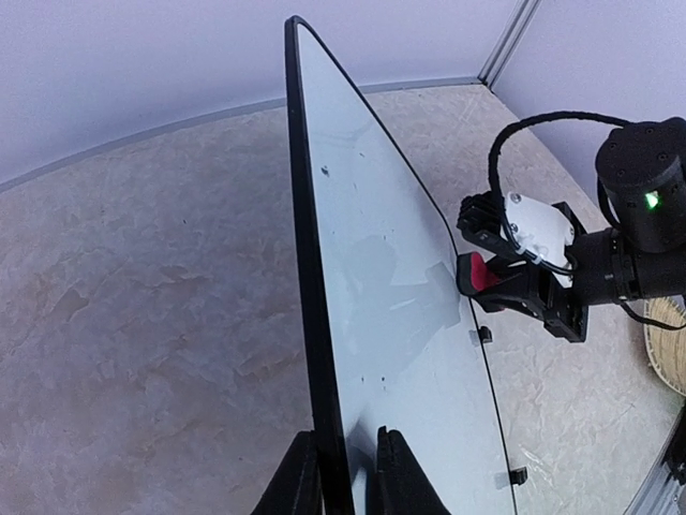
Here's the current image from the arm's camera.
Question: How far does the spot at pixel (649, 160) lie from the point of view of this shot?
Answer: 15.6 cm

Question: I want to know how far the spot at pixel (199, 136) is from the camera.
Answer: 44.4 cm

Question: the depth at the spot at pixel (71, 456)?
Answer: 23.0 cm

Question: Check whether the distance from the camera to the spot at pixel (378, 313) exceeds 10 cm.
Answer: yep

